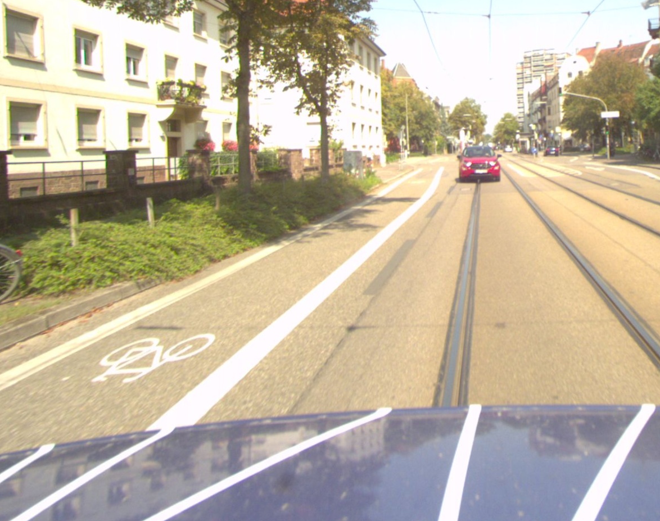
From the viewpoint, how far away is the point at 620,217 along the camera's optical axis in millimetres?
10417

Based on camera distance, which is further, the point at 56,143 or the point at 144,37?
the point at 144,37

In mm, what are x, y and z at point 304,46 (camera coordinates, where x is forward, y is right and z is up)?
(15493, -800, 6453)

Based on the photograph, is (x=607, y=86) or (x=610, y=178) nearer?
(x=610, y=178)

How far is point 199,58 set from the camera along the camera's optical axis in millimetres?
28881

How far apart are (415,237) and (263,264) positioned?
2709 millimetres

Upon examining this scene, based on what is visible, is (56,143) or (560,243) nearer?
(560,243)

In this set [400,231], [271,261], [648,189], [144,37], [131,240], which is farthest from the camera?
[144,37]

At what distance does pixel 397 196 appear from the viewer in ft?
57.3

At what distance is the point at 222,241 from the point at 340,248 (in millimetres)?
1902

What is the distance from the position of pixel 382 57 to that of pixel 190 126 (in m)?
22.3

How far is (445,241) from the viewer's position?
29.5 ft

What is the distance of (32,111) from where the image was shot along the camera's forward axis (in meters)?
20.3

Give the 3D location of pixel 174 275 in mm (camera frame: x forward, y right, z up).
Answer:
(7804, -1905, -119)

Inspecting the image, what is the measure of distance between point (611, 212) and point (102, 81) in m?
20.3

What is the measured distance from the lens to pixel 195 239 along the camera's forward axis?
9.03 meters

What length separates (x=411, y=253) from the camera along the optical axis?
8.32 metres

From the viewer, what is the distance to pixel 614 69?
5391cm

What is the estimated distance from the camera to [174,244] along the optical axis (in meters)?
8.41

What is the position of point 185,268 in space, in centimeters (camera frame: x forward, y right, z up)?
(814, -185, -3)

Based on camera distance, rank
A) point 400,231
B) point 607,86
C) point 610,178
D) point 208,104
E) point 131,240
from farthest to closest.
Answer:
point 607,86, point 208,104, point 610,178, point 400,231, point 131,240

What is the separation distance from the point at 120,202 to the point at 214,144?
652 inches

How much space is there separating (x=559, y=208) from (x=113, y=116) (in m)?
18.8
